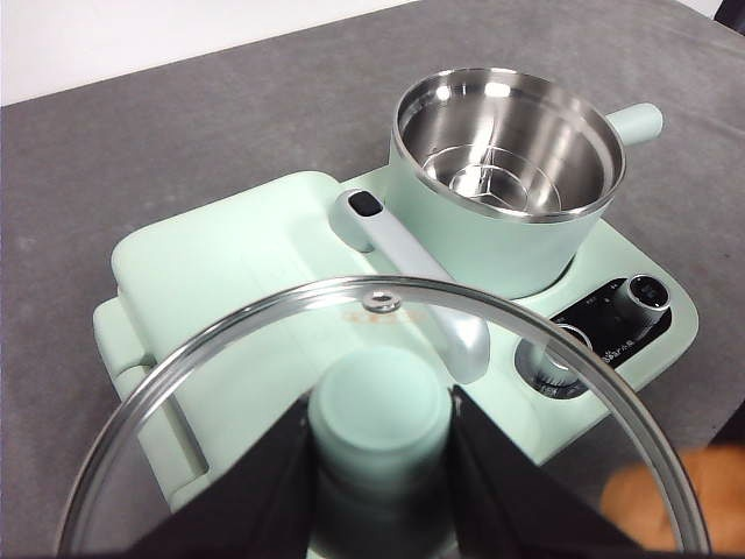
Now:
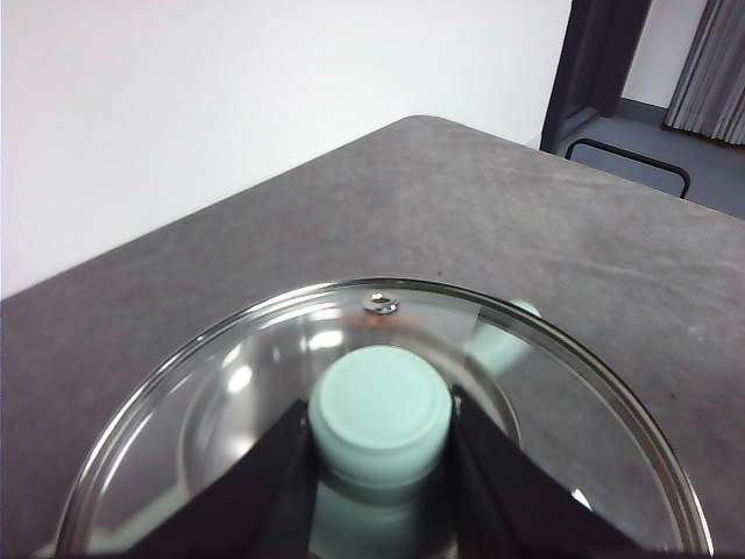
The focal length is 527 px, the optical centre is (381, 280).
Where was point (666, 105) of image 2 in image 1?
out of view
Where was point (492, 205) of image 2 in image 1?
[643, 56]
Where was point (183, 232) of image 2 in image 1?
[361, 26]
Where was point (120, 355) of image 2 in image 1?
[311, 107]
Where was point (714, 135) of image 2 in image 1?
out of view
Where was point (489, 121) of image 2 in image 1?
out of view
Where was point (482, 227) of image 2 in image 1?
[627, 73]
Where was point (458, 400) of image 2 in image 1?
on the gripper
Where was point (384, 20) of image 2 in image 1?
out of view
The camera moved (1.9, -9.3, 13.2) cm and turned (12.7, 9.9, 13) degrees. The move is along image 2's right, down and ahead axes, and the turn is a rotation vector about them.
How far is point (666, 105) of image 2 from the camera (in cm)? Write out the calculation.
Match in image 1: out of view, so can't triangulate
Depth: about 312.6 cm
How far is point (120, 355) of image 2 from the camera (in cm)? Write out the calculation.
Match in image 1: (311, 107)
Lens distortion: small
Without the rotation = (311, 107) rotated by (-12.7, -9.9, -13) degrees = (196, 254)
Disparity in y = 254 - 355 = -101 px
Pixels from centre = 254 - 280 = -26 px
Depth = (focal length * move down - pixels from centre * move ahead) / disparity = (527 * (-9.3) - (-26) * 13.2) / (-101) = (-4901.1 - (-343.2)) / (-101) = -4557.9 / (-101) = 45.1 cm
